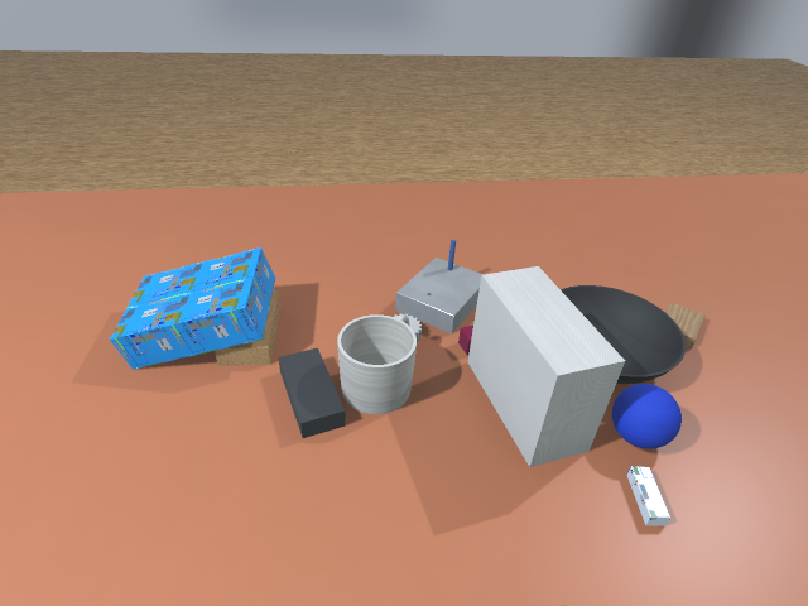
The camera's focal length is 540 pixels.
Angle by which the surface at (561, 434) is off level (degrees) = 90
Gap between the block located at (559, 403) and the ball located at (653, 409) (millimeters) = 28
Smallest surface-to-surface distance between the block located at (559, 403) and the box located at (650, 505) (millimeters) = 41
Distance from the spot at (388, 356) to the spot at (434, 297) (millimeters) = 120
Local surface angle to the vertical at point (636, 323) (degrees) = 43
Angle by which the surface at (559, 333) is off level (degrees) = 0
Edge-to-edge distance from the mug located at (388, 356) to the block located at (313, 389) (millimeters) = 9
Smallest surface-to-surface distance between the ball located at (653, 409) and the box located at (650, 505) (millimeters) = 20
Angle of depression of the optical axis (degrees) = 37
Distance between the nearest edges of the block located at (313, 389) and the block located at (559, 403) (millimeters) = 167
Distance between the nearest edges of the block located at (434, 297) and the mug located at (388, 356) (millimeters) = 59
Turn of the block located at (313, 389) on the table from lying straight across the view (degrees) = 67
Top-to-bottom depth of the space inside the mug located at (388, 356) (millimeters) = 71
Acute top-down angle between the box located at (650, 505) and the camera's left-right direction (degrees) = 90
